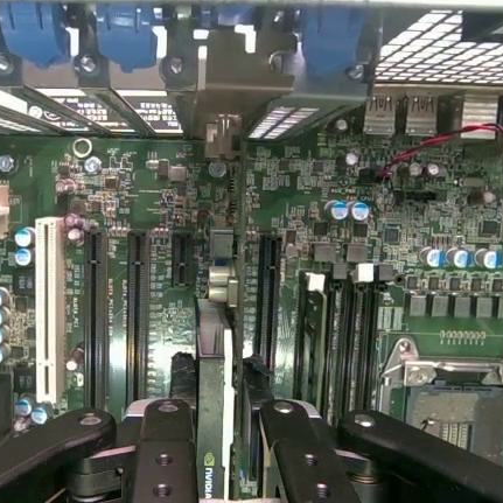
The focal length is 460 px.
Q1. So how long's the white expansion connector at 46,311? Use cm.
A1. 8.5 cm

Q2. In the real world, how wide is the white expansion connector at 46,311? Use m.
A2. 0.013 m

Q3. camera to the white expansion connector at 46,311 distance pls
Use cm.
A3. 21.0 cm

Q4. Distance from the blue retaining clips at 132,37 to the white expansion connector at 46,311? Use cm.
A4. 15.0 cm

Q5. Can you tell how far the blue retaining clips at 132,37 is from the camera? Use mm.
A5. 93 mm

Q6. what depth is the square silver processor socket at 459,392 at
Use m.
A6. 0.219 m

